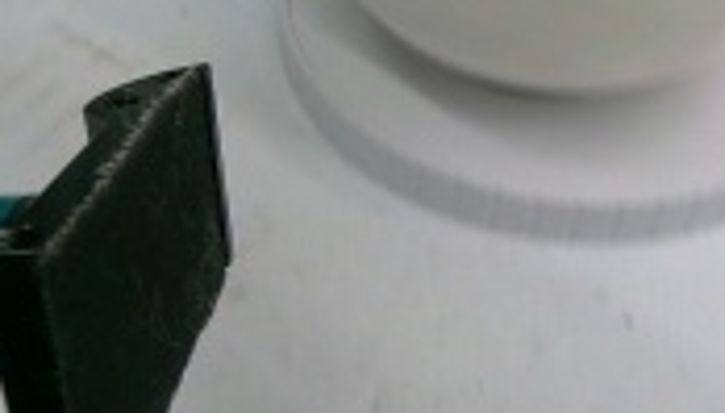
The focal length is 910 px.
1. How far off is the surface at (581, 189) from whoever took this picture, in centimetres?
21.6 centimetres
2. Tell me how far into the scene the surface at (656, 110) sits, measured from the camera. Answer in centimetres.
23.3 centimetres
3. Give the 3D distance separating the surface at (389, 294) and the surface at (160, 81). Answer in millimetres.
118 millimetres
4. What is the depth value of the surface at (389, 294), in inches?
8.4 inches
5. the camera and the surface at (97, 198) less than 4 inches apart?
Yep
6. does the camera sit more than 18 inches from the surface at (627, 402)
Nope
